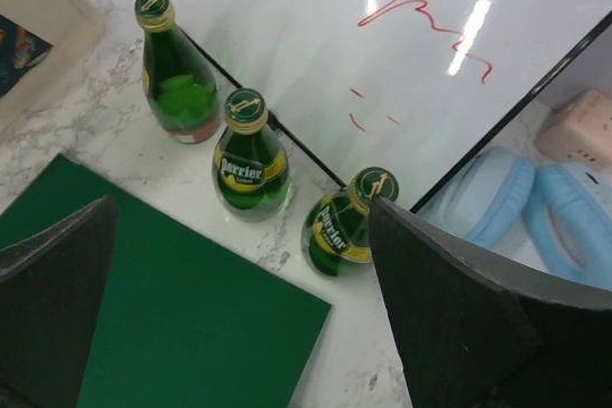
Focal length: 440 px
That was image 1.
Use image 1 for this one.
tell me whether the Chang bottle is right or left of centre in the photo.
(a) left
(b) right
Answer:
a
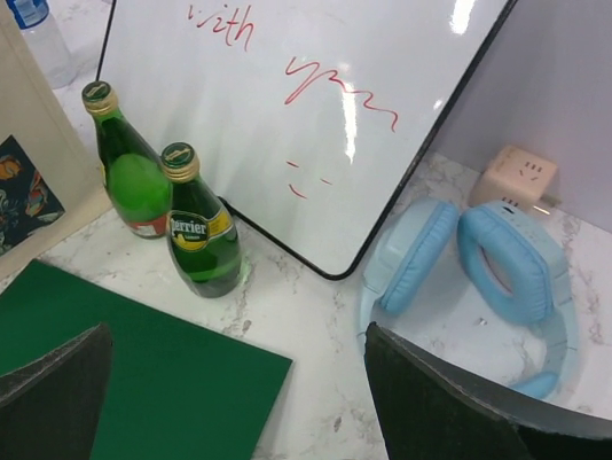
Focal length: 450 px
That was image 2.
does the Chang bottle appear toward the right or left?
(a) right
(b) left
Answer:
b
